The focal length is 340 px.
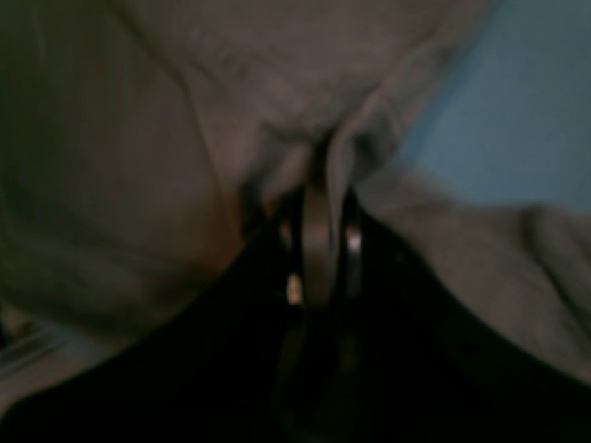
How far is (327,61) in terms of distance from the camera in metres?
0.114

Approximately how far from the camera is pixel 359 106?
0.111 m

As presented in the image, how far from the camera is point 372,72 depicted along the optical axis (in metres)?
0.111

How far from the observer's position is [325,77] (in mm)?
114

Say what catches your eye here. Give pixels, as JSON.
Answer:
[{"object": "T-shirt", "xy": [211, 93]}]

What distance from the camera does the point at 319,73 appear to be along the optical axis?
0.114 m

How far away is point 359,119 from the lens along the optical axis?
11.1 cm

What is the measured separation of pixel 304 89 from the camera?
0.379 feet
